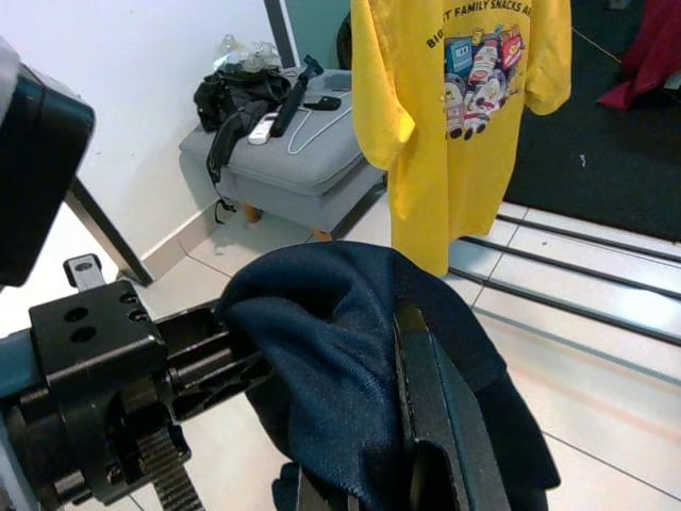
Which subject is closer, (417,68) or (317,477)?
(317,477)

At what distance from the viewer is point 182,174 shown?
1.262 m

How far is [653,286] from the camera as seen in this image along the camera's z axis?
0.942 metres

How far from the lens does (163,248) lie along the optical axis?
1291 mm

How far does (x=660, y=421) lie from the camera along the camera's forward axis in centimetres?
76.7

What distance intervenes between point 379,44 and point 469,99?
199 millimetres

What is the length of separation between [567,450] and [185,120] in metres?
1.206

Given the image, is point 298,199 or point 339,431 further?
point 298,199

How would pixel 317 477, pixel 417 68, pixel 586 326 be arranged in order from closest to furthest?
pixel 317 477 → pixel 417 68 → pixel 586 326

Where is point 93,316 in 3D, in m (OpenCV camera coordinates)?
(-0.071, 0.019, 0.122)

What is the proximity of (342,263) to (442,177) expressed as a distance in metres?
0.623

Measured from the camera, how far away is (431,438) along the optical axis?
0.221 ft

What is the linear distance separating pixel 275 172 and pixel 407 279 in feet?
3.066

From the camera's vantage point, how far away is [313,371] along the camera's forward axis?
0.278ft

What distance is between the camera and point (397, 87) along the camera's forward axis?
0.622 m

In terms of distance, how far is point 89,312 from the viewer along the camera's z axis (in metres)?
0.123

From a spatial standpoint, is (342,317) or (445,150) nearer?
(342,317)

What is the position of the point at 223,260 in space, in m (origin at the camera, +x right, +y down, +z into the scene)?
(-0.358, 0.033, 1.312)

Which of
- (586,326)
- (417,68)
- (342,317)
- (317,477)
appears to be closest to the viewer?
(317,477)

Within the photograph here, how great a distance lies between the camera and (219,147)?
1.091 meters

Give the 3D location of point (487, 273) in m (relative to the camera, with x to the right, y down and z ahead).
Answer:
(0.369, 0.059, 1.070)

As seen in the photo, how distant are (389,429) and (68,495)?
93mm

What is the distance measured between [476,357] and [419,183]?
1.982 ft
